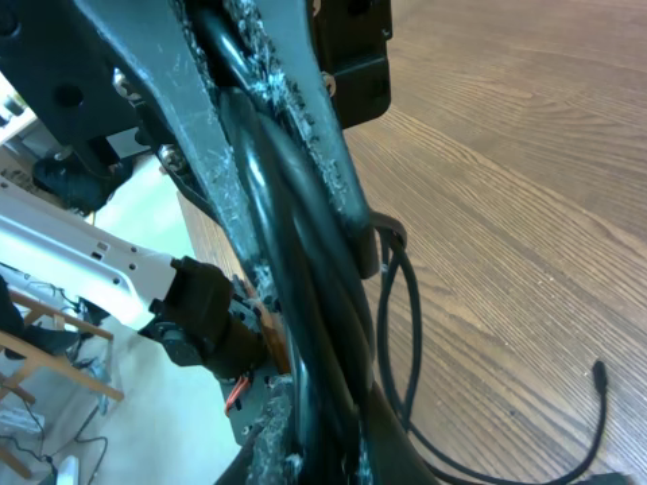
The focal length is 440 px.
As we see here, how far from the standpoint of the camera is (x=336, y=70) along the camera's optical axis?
0.405ft

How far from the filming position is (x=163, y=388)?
5.889ft

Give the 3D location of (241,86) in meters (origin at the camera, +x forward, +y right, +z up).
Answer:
(0.070, -0.013, 0.025)

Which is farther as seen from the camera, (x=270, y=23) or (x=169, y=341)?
(x=169, y=341)

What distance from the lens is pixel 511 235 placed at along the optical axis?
0.47 meters

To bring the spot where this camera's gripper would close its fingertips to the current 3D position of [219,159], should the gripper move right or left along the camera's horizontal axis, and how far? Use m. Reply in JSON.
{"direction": "left", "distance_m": 0.020}

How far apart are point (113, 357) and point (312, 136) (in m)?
2.34

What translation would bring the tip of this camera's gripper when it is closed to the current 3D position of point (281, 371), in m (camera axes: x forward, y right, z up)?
(0.393, -0.051, -0.108)

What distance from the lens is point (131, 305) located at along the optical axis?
39.1 cm

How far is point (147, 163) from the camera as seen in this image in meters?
3.72

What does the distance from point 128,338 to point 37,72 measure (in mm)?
2264

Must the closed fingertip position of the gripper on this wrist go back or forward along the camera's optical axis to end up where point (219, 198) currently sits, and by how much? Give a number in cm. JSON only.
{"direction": "back", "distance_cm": 3.1}

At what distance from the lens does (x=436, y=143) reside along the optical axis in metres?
0.64

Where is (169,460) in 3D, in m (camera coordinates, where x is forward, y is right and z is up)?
(1.546, -0.536, -0.759)

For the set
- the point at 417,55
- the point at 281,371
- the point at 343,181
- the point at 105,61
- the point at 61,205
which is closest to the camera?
the point at 343,181

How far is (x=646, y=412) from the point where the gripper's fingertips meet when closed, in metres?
0.34

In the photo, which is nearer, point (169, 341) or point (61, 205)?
point (169, 341)

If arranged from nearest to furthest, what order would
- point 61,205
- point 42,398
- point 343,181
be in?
1. point 343,181
2. point 42,398
3. point 61,205

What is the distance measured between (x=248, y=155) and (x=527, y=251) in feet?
1.47

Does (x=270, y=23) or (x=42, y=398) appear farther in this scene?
(x=42, y=398)

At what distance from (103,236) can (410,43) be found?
0.73 m

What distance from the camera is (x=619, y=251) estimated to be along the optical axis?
40.0 cm

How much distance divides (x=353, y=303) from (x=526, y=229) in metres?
0.46

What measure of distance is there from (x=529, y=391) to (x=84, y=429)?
6.692 feet

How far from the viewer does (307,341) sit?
0.07m

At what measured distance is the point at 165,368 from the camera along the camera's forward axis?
1868mm

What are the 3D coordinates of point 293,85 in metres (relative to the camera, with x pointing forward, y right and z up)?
(0.067, -0.005, 0.024)
